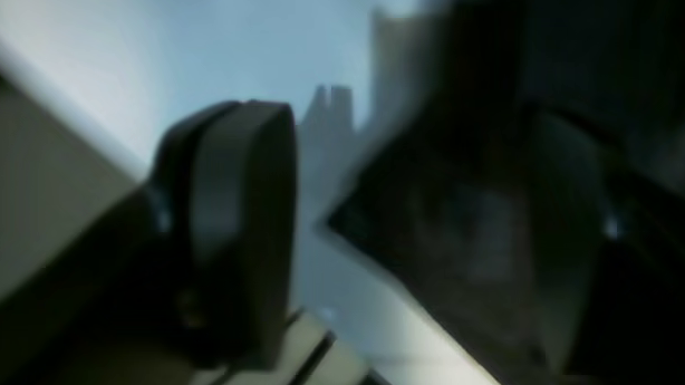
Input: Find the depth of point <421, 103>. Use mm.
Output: About 179 millimetres from the camera.
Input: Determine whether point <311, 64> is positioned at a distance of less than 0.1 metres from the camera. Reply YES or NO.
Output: NO
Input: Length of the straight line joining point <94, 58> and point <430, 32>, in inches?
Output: Best guess: 5.1 inches.
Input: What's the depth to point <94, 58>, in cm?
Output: Estimated at 23.2 centimetres.
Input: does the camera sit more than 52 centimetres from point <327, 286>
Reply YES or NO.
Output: NO
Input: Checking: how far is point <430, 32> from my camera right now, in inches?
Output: Its depth is about 6.8 inches.
